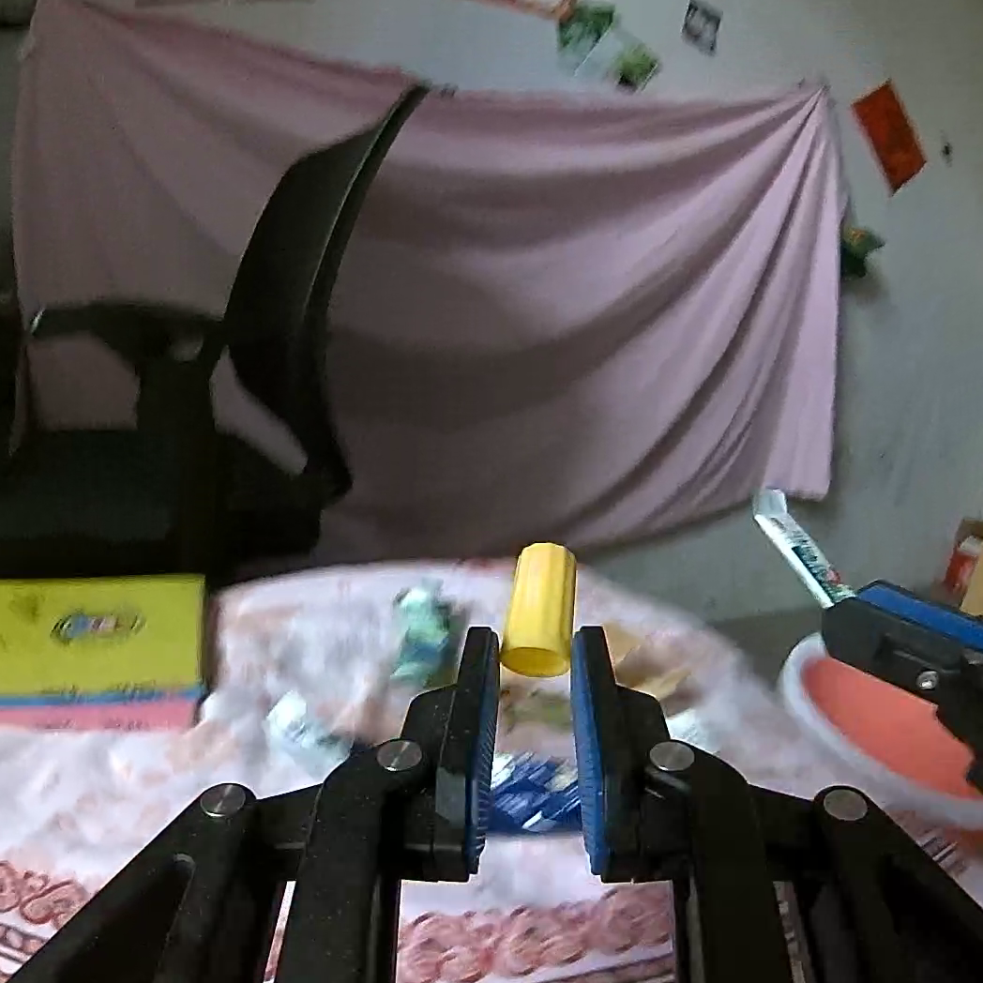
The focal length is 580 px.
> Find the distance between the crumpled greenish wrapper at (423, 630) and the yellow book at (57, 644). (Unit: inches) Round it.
Estimated: 8 in.
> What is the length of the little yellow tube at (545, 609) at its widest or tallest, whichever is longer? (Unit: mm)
It measures roughly 31 mm.
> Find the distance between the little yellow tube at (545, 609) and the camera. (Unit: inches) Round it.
Maybe 5 in.
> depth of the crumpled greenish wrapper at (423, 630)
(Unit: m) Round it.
The camera is 0.31 m from the crumpled greenish wrapper at (423, 630).
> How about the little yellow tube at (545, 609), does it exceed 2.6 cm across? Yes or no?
no
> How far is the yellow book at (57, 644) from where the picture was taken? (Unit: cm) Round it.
About 23 cm.
